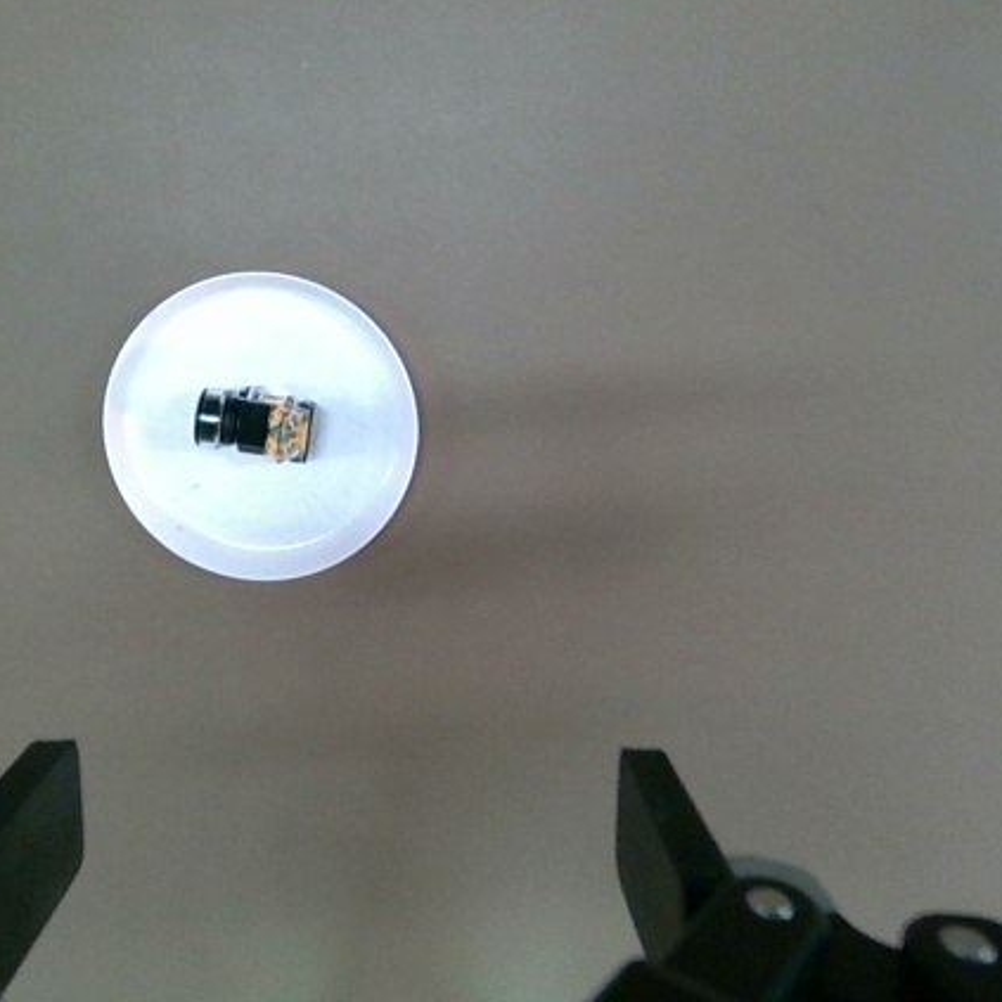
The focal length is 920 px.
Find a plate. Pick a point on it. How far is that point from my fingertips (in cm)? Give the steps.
Where the fingertips would meet: at (357, 771), depth ≈ 16.4 cm
Plate: at (252, 517), depth ≈ 56.2 cm
Ahead = object depth − fingertip depth = 56.2 − 16.4 = 39.8 cm
Right of the fingertips ≈ -9.1 cm
Down from the fingertips ≈ -1.1 cm
Distance = √(ahead² + right² + down²) = √(39.8² + (-9.1)² + (-1.1)²) = 40.8 cm
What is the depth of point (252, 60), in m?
0.51
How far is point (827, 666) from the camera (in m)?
0.59
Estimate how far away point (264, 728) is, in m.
0.59
